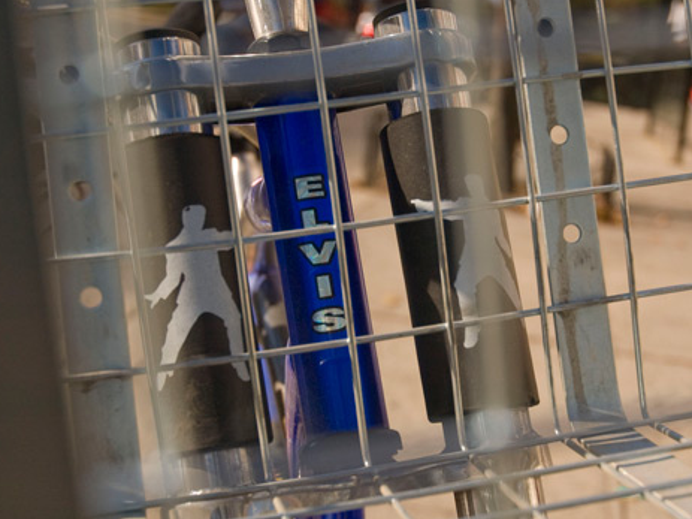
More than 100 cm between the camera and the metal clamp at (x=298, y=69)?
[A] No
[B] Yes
A
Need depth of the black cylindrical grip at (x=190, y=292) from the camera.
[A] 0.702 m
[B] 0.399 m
A
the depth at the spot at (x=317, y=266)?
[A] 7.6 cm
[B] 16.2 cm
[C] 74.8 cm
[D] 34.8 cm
C
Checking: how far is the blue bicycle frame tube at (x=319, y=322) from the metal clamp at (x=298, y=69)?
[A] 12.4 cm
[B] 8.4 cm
A
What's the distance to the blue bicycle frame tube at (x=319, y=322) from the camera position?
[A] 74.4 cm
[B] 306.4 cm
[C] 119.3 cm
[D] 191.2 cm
A
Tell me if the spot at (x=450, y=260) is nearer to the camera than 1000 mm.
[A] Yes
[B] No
A
